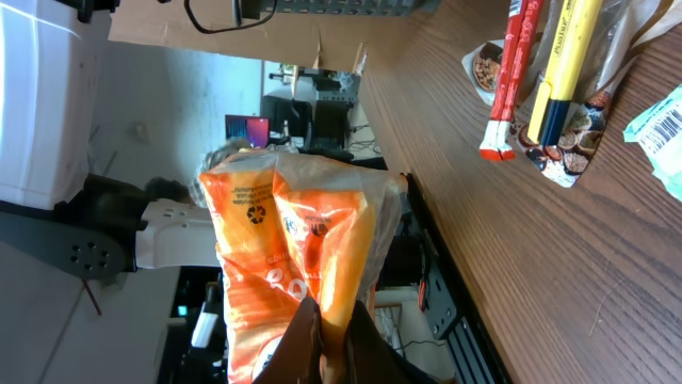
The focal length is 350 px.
Q: Could you tell me how far apart point (519, 226) and point (363, 331) really are? (Unit: cm)
A: 30.1 cm
Q: Checking: how far is point (678, 163) from my camera right now? (Unit: cm)
A: 18.6 cm
Q: Guess how far point (465, 129) is from the lens. (Unit: cm)
A: 41.9 cm
Q: Please tell me whether point (19, 170) or point (519, 226) is farther from the camera.
A: point (519, 226)
